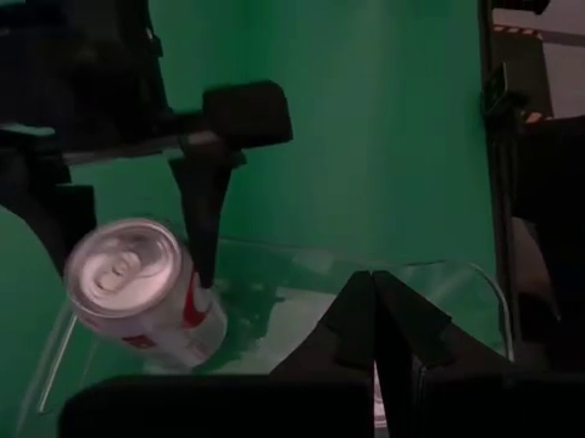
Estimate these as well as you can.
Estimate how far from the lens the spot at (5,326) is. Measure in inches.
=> Roughly 13.6 in.
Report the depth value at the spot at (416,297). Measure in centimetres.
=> Roughly 8.5 cm.
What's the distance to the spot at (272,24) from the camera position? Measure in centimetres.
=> Roughly 47.6 cm.
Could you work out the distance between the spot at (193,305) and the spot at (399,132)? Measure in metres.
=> Roughly 0.291 m.
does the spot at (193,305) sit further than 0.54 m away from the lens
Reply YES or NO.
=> NO.
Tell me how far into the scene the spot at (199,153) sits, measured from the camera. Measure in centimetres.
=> Roughly 19.8 cm.
